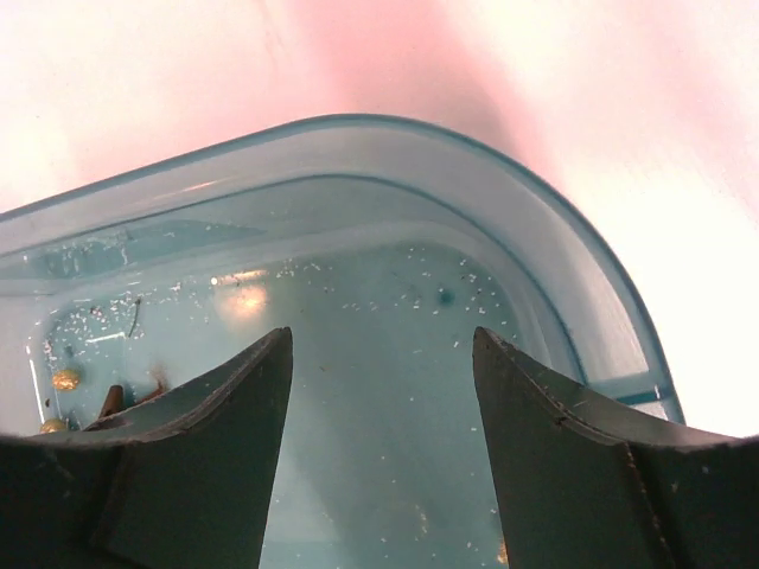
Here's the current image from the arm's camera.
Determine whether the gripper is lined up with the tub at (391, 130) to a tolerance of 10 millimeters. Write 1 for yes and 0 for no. 0
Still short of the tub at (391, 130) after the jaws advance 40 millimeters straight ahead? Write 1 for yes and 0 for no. 1
